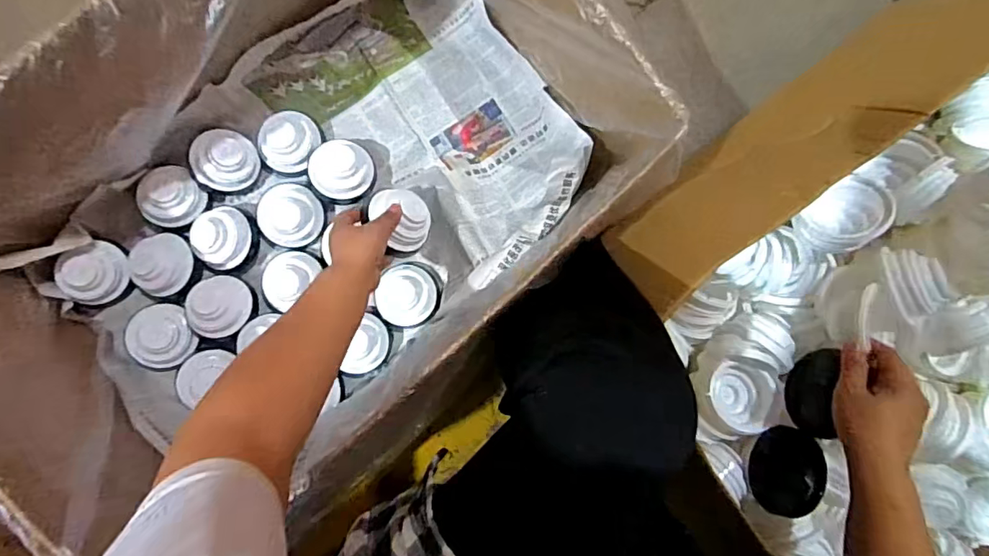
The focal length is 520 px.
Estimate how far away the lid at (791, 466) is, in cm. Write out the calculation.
Edge pixels: (785, 425), (785, 518)
Actual span: about 9.6 cm
Apparent span = 518 - 425 = 93 px
Distance = focal length * actual span / apparent span = 520 * 9.6 / 93 = 53.7 cm
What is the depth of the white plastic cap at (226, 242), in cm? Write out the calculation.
Edge pixels: (188, 238), (257, 238)
Actual span: about 8.9 cm
Apparent span = 257 - 188 = 69 px
Distance = focal length * actual span / apparent span = 520 * 8.9 / 69 = 67.1 cm
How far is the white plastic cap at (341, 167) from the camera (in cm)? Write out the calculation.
Edge pixels: (307, 171), (375, 171)
Actual span: about 9.1 cm
Apparent span = 375 - 307 = 68 px
Distance = focal length * actual span / apparent span = 520 * 9.1 / 68 = 69.6 cm
